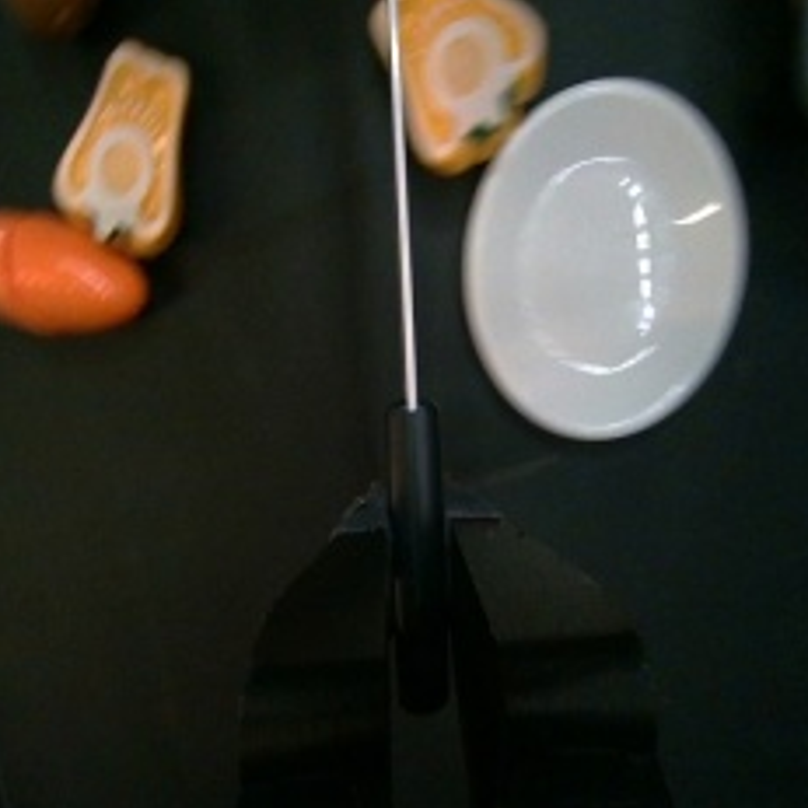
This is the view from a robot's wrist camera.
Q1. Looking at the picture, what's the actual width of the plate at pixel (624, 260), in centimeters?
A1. 10.6 cm

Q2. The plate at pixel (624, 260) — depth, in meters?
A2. 0.214 m

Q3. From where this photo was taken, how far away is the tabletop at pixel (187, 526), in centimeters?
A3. 25.6 cm

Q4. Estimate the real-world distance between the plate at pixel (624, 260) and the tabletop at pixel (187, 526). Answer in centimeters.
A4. 20.8 cm

